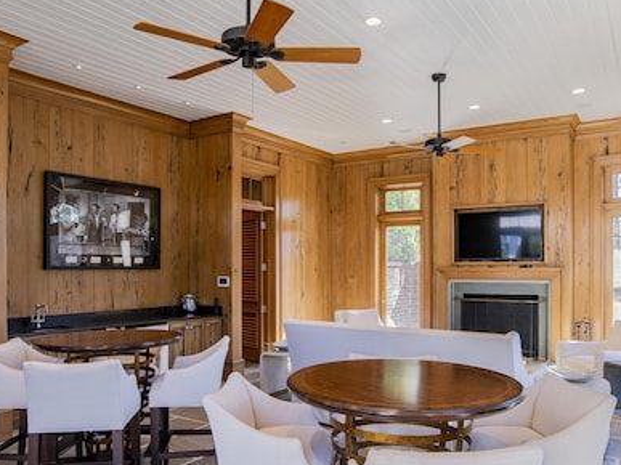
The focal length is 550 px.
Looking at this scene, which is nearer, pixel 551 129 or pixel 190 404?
pixel 190 404

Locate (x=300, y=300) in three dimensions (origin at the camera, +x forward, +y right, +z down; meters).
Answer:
(8.05, -0.14, 1.02)

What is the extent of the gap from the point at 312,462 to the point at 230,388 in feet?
1.62

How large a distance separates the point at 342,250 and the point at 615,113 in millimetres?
4101

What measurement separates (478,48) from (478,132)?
2.80 meters

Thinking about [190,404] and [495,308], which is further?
[495,308]

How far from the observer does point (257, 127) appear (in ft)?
23.4

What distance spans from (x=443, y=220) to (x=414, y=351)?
3.97 meters

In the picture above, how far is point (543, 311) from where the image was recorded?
6.95m

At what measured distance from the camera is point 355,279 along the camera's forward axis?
8.60 meters

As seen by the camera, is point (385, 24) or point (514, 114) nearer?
point (385, 24)

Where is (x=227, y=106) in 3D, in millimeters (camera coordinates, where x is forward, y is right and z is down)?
(6280, -941, -1403)

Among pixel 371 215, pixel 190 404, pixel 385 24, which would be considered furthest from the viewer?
pixel 371 215

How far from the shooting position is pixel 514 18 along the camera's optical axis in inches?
163

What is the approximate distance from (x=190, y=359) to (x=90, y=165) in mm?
2996

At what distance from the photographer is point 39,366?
2662mm

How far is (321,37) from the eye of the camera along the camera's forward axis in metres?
4.42

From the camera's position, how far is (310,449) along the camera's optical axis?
6.86 ft

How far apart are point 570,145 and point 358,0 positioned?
431cm

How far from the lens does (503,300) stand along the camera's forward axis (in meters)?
7.22

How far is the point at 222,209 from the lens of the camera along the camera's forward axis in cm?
654

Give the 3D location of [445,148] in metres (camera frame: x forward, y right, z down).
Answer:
(5.78, 1.39, -0.86)

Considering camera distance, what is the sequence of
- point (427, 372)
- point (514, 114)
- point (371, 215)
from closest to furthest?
1. point (427, 372)
2. point (514, 114)
3. point (371, 215)
